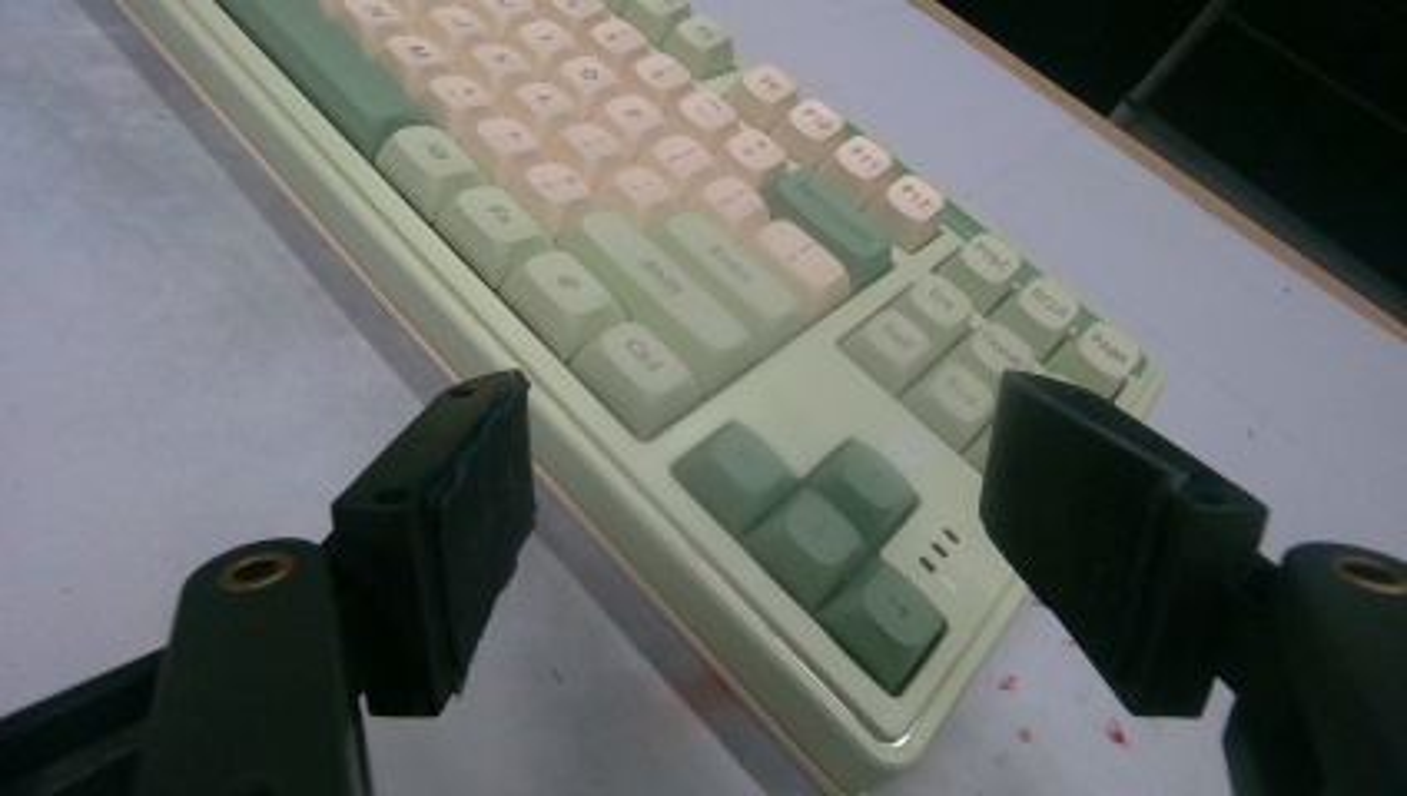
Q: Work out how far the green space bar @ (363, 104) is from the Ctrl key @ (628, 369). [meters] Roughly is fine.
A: 0.09 meters
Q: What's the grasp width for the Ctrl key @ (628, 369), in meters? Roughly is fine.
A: 0.02 meters
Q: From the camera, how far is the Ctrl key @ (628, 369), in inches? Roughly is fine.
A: 6 inches
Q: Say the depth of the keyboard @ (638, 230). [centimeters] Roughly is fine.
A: 17 centimeters
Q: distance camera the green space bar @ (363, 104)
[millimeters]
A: 166 millimeters
